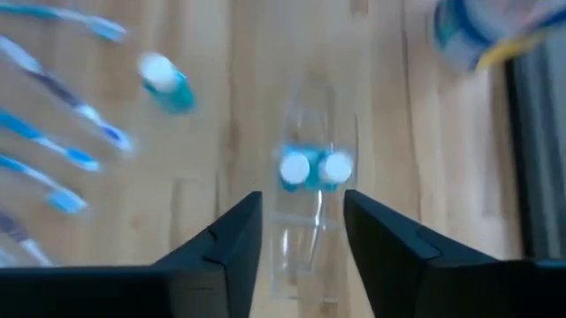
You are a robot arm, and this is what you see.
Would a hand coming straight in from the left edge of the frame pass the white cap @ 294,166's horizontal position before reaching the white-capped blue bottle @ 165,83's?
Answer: No.
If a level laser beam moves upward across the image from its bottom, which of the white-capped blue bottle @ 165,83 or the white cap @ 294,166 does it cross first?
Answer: The white cap.
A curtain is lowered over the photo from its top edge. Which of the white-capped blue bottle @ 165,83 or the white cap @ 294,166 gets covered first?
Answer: The white-capped blue bottle.
